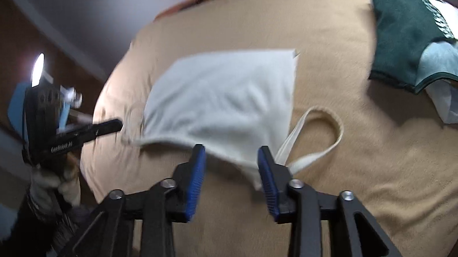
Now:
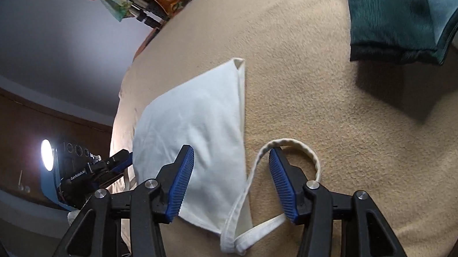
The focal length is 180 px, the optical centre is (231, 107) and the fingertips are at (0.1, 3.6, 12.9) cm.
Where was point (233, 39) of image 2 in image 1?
[287, 37]
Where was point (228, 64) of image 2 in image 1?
[288, 51]
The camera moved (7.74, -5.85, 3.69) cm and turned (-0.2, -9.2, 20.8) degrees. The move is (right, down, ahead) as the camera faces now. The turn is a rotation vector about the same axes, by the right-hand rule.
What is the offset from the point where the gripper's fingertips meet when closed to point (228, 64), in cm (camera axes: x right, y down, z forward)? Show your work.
Match in image 1: (288, 51)
Lens distortion: small
Without the rotation = (288, 51) rotated by (0.2, 9.2, -20.8) degrees = (295, 24)
Parallax in x = 295 − 228 = 67 px
Pixels from centre = 295 − 231 = 64 px
Depth = (focal length × move right − pixels from centre × move ahead) / parallax = (180 × 7.74 − 64 × 3.69) / 67 = (1393.2 − 236.16) / 67 = 1157.04 / 67 = 17.3 cm
Right of the camera = (x − centre x) × depth / focal length = (228 − 231) × 17.3 / 180 = -0.3 cm
Down from the camera = (y − centre y) × depth / focal length = (64 − 107) × 17.3 / 180 = -4.1 cm
From the fingertips = (right, down, depth) − fingertips = (-0.3, -4.1, 17.3) − (0.1, 3.6, 12.9) = (-0.4, -7.7, 4.4) cm
Is that point where the fingertips would close? no
